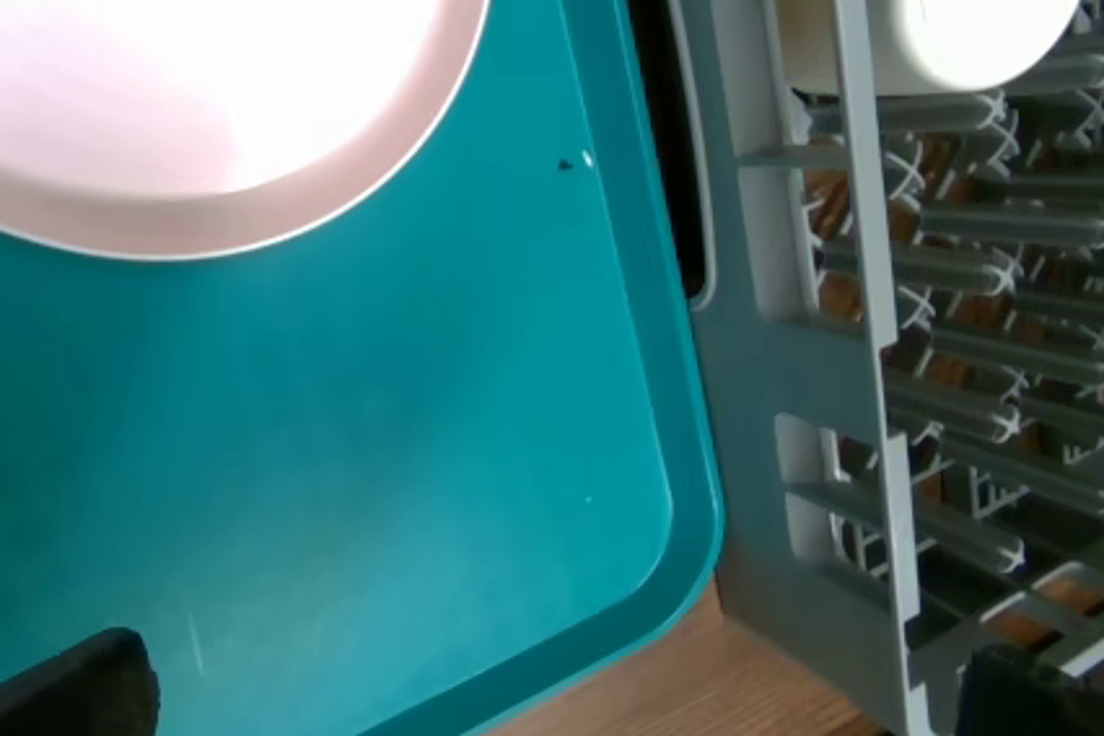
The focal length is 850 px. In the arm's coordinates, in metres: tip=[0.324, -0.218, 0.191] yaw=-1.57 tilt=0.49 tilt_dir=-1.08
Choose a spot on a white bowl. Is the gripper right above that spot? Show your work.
White bowl: pixel (146, 79)
Where the gripper would land: (297, 352)
Error right in the picture ≈ -0.036 m
Error up in the picture ≈ 0.081 m
Picture right, in the arm's axes = (cos(yaw), sin(yaw)) = (cos(-1.57), sin(-1.57)) = (0.001, -1.000)
Picture up, in the arm's axes = (-sin(yaw), cos(yaw)) = (1.000, 0.001)
Move = error right * picture right + error up * picture up = -0.036 * (0.001, -1.000) + 0.081 * (1.000, 0.001) = (0.081, 0.036) m
Goal = tip + move = (0.324, -0.218) + (0.081, 0.036) = (0.405, -0.182) m
Length of the move = sqrt(0.081^2 + 0.036^2) = 0.089 m
Lined up (within 0.02 m)? 0.089 >= 0.02, so no
